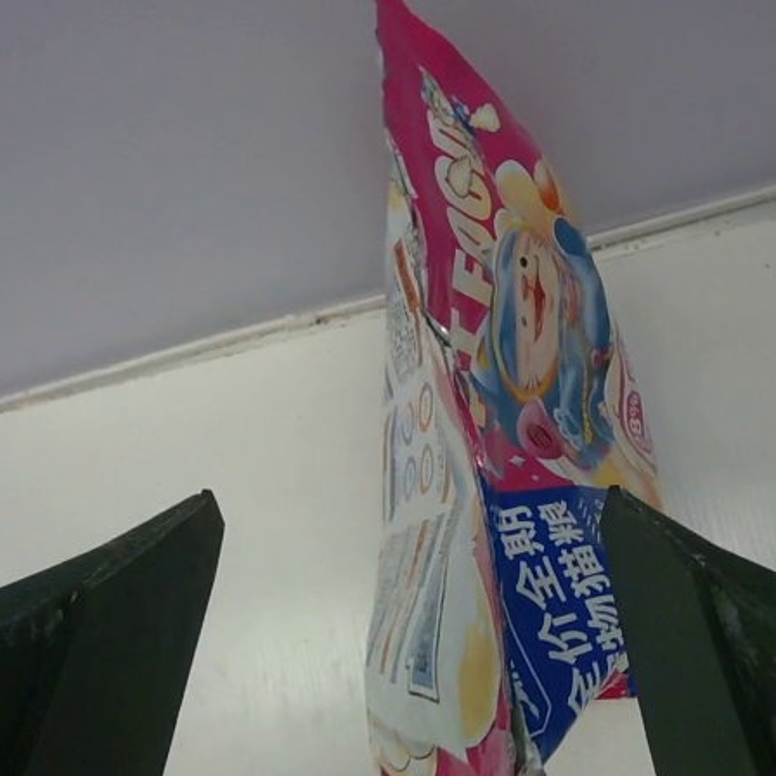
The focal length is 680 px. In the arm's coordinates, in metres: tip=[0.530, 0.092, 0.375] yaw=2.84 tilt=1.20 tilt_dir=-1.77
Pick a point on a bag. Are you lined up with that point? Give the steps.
Bag: at (515, 414)
Where the gripper would land, going straight down: (476, 550)
Error right in the picture ≈ 0.007 m
Error up in the picture ≈ 0.065 m
Picture right, in the arm's axes = (cos(yaw), sin(yaw)) = (cos(2.84), sin(2.84)) = (-0.955, 0.297)
Picture up, in the arm's axes = (-sin(yaw), cos(yaw)) = (-0.297, -0.955)
Move = error right * picture right + error up * picture up = 0.007 * (-0.955, 0.297) + 0.065 * (-0.297, -0.955) = (-0.026, -0.060) m
New position = tip + move = (0.530, 0.092) + (-0.026, -0.060) = (0.504, 0.032) m
Length of the move = sqrt((-0.026)^2 + (-0.060)^2) = 0.065 m
Lined up (within 0.02 m)? 0.065 >= 0.02, so no
